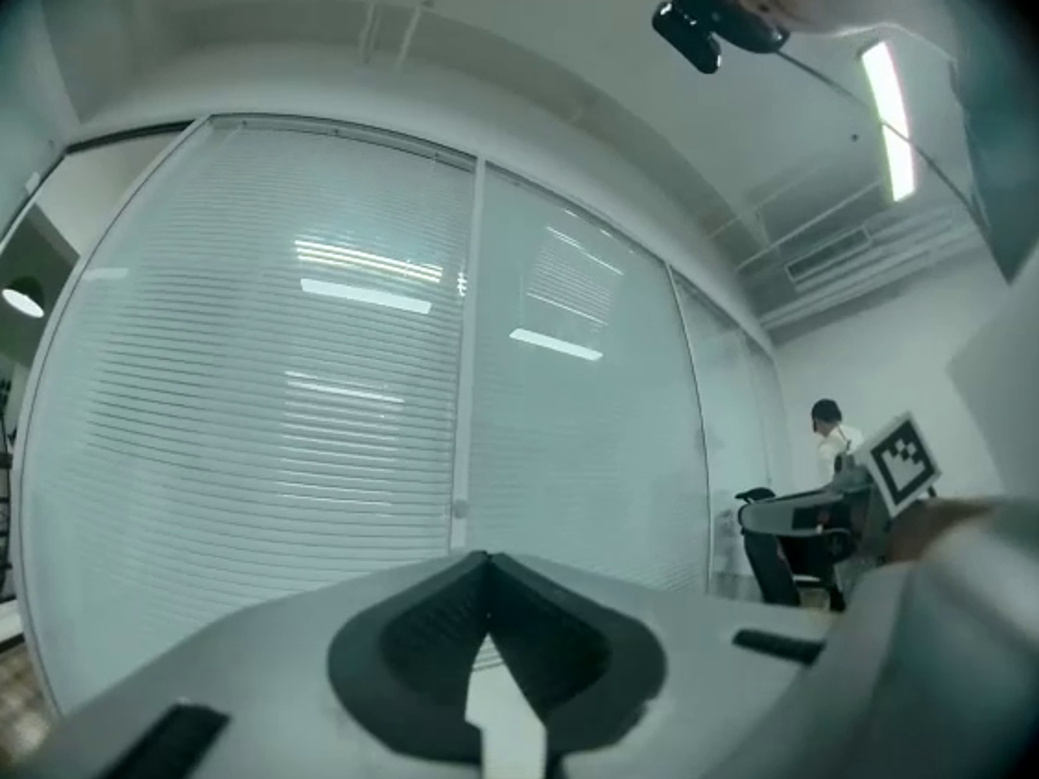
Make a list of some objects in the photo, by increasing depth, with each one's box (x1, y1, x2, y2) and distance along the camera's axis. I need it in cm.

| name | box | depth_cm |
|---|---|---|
| white ceiling light | [301, 279, 432, 314] | 52.5 |
| white ceiling light | [295, 240, 441, 284] | 53.1 |
| white window blind | [467, 172, 709, 589] | 75.2 |
| white window blind | [675, 277, 770, 574] | 125.8 |

